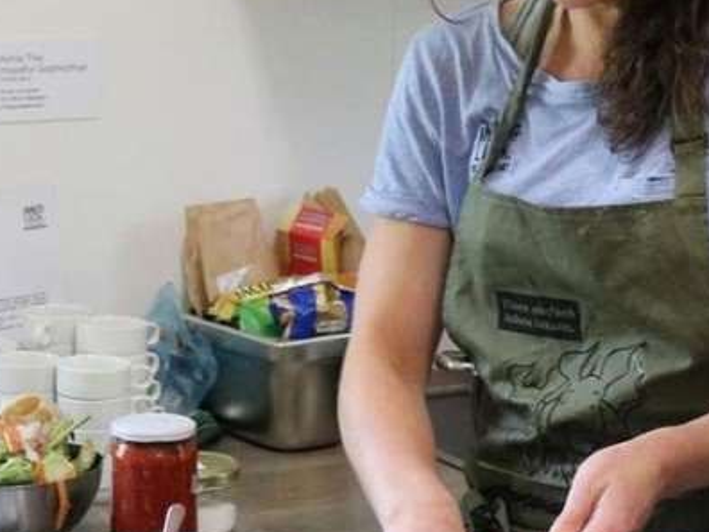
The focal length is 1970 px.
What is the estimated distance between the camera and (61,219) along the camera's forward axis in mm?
2885

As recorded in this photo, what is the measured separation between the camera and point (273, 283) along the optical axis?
2916 mm

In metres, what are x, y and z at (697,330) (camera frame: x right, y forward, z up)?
(0.34, 1.92, -0.06)

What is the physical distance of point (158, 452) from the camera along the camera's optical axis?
2.07 meters

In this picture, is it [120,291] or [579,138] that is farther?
[120,291]

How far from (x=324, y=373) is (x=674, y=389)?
0.90 metres

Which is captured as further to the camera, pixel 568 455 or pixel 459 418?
pixel 459 418

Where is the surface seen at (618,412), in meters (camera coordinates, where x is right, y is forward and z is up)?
(0.26, 1.95, -0.15)

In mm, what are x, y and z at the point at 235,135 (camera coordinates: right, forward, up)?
(-181, 2999, 199)

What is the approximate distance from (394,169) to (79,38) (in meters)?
0.91

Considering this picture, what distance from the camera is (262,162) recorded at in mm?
3030

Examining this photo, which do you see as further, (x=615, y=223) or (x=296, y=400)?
(x=296, y=400)

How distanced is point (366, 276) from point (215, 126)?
91 centimetres

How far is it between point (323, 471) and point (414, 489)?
0.84 m

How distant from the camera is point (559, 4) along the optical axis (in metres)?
1.99

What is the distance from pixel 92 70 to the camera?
288 cm

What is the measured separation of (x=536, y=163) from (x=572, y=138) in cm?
5

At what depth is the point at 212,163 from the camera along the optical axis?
9.80ft

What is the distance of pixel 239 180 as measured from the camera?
3014 millimetres

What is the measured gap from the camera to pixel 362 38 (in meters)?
3.08

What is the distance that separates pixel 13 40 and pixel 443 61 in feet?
3.08
